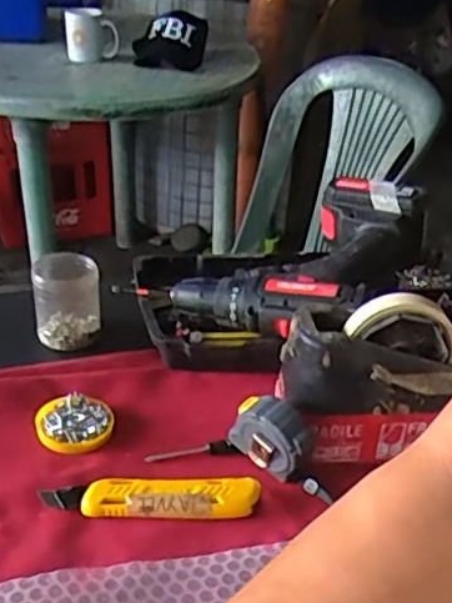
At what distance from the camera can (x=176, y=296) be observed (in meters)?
0.669

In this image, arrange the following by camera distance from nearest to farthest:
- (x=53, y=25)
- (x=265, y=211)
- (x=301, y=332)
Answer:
(x=301, y=332)
(x=265, y=211)
(x=53, y=25)

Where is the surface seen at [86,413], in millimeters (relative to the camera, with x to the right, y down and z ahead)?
(-115, 94, 578)

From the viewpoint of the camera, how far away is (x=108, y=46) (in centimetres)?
181.4

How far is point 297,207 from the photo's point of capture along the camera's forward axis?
2.571m

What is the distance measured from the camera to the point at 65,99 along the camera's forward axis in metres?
1.506

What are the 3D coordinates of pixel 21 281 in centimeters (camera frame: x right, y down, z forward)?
(-70.0, -5.8, 247.5)

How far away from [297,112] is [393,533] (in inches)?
55.80

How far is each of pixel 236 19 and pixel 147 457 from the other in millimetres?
1949

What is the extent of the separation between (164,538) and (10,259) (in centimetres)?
222.1

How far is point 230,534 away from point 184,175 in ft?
7.031

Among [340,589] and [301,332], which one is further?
[301,332]

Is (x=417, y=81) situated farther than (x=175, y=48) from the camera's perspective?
No

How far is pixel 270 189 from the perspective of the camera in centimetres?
167.5

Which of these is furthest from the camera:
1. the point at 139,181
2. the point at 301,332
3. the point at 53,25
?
the point at 139,181

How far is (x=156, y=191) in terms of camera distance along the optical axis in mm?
2633

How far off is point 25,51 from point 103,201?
0.761 meters

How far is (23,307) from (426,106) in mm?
883

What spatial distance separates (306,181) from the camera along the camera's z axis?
254.5 cm

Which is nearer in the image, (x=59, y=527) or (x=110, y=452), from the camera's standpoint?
(x=59, y=527)

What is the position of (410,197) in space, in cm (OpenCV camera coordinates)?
(17.8, -9.7, 70.4)

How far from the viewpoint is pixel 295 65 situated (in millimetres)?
2221

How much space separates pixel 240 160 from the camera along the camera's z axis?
83.46 inches
